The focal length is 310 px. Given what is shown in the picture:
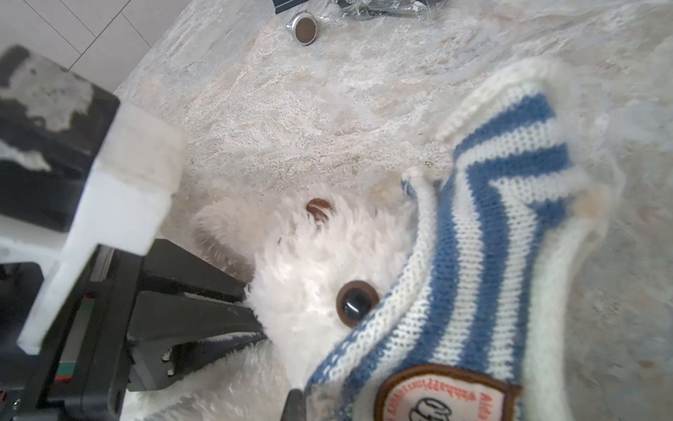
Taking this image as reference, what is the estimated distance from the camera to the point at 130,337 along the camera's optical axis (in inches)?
4.30

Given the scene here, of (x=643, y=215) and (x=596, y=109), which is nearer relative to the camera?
(x=643, y=215)

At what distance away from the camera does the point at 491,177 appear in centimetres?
10.1

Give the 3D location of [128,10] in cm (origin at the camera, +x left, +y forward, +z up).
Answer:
(36.7, 52.3, 32.8)

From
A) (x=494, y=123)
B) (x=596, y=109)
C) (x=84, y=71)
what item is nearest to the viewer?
(x=494, y=123)

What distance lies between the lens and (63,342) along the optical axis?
101mm

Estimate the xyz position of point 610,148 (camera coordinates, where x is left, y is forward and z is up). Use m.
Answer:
(-0.171, 0.222, 0.036)

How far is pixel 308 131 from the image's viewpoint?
0.31 m

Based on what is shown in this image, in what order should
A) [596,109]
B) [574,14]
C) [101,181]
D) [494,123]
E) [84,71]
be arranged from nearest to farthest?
[101,181] → [494,123] → [596,109] → [574,14] → [84,71]

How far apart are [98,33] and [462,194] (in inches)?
25.95

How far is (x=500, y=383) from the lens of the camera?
3.47 inches

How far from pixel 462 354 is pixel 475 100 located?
7.6cm

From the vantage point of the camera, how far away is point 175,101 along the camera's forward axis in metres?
0.41

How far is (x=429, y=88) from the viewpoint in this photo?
11.28 inches

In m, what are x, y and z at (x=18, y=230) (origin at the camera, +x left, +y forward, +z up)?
(0.085, 0.072, -0.005)

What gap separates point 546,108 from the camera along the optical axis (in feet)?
0.34

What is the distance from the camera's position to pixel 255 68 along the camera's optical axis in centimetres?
38.3

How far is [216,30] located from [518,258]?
0.50m

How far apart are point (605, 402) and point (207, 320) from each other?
0.653ft

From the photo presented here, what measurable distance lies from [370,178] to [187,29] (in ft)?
1.42

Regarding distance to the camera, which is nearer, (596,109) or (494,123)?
(494,123)

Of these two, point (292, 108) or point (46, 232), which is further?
point (292, 108)

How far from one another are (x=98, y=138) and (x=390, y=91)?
0.27 meters
